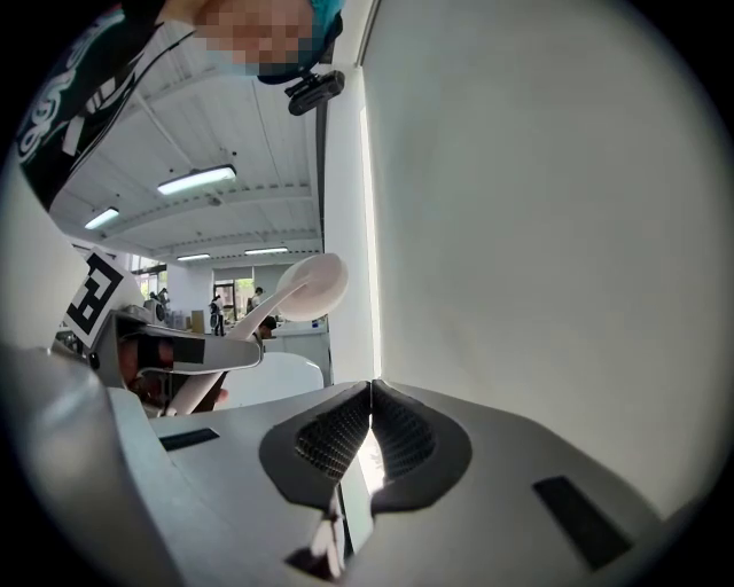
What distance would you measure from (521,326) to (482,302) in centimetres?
5.7

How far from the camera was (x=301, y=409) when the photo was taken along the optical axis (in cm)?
6.6

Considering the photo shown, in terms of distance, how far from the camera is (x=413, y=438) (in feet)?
0.210

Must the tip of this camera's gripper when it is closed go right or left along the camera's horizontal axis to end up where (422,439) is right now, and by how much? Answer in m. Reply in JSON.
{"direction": "right", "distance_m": 0.029}

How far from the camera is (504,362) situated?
0.513 feet

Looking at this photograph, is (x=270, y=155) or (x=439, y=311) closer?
(x=439, y=311)

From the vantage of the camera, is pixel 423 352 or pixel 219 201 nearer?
pixel 423 352

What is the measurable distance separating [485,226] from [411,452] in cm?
22.3

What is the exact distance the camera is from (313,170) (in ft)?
6.355

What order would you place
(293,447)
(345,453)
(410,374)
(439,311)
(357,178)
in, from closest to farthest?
(293,447) → (345,453) → (439,311) → (410,374) → (357,178)

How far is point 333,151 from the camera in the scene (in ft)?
1.926

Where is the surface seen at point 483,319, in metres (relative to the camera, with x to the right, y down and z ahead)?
(0.137, 0.030, 0.188)

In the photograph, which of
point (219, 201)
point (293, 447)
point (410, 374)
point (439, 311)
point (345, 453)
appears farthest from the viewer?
point (219, 201)

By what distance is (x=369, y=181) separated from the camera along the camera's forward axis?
1.971ft

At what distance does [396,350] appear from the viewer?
45.8cm

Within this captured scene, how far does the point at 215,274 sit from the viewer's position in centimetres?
381.2

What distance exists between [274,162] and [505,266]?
282.5 centimetres

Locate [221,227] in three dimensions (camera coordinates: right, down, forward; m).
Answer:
(-3.325, -1.502, 3.053)

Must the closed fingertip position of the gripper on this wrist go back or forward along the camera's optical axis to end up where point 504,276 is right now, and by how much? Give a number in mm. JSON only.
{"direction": "forward", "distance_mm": 52}

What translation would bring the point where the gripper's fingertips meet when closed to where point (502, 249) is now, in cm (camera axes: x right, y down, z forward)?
(14.9, -10.2, 5.1)

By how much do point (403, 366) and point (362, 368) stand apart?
0.208 m

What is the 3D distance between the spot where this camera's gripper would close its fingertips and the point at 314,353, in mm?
1653

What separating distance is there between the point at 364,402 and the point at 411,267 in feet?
1.022

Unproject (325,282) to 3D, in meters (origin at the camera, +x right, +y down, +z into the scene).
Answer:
(-0.066, -0.017, 0.251)

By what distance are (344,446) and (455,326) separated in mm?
217

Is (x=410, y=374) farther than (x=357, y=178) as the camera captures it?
No

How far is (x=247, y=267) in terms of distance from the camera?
13.146ft
